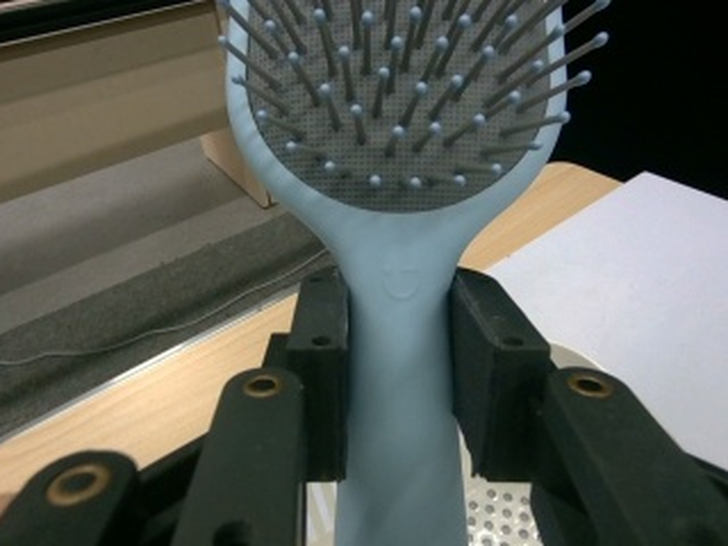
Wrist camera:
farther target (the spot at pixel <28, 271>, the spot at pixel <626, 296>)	the spot at pixel <28, 271>
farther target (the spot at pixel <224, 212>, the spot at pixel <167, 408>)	the spot at pixel <224, 212>
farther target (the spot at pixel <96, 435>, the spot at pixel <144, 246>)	the spot at pixel <144, 246>
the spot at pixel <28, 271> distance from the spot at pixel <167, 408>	159 cm
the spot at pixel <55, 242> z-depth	174 cm
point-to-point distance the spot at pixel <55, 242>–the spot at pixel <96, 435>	169 cm
